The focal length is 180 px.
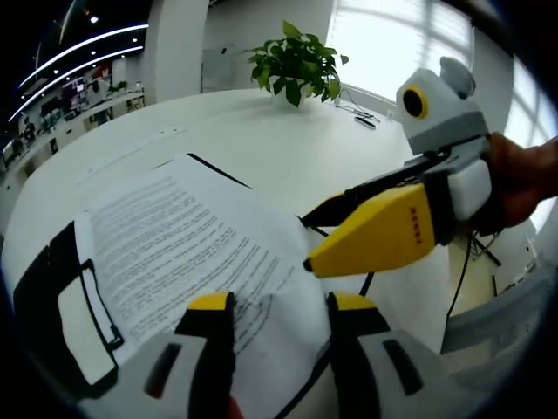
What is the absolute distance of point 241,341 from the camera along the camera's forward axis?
0.10 metres

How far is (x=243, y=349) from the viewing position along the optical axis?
0.09 metres

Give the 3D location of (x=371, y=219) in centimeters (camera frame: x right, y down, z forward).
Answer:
(2.9, 0.3, 5.4)

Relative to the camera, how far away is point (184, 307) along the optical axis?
0.10m

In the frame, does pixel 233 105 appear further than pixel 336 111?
No

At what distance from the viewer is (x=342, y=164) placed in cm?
32.5

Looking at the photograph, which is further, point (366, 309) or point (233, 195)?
point (233, 195)

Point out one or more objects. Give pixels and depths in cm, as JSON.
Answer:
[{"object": "top page", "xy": [175, 236], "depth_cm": 14.8}]

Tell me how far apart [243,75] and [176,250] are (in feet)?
9.94

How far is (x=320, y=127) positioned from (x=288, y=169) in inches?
12.00

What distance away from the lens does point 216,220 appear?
17.1cm

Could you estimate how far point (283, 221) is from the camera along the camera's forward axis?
18.1 cm

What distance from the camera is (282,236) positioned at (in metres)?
0.17

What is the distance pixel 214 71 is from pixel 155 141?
3.21m

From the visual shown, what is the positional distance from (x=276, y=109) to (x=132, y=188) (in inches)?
22.36

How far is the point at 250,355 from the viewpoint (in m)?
0.09

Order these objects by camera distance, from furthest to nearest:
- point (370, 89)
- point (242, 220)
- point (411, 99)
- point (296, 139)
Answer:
1. point (370, 89)
2. point (296, 139)
3. point (242, 220)
4. point (411, 99)

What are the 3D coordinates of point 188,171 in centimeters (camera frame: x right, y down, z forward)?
(-12.7, -5.2, 22.8)
